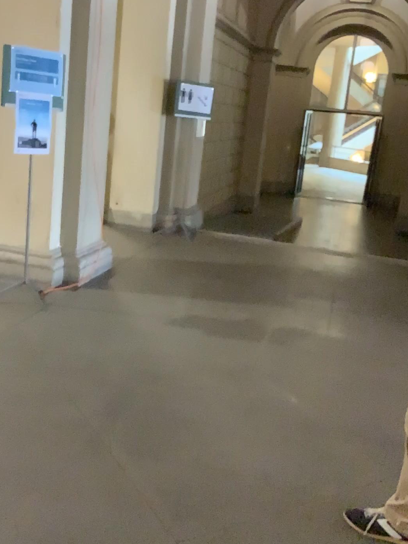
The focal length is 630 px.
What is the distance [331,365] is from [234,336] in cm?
71

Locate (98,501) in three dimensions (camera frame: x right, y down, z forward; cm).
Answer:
(-41, 89, 250)

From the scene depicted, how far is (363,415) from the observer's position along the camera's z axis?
11.4 ft

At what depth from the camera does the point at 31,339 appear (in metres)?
3.98

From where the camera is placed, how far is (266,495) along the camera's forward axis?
2.67 m

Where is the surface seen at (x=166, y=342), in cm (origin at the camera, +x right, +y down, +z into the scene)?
(-25, 46, 421)

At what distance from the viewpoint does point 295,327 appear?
4.72m

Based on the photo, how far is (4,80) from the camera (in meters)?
4.21

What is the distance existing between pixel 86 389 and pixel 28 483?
0.89 m

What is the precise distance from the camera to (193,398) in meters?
3.45

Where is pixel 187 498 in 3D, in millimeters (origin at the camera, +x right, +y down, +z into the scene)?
(-69, 908, 2592)

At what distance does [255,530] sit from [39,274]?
3055 mm

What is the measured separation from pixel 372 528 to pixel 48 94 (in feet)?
11.3

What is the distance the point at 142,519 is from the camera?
243 cm

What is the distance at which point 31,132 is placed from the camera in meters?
4.38

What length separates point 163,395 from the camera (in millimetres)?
3449
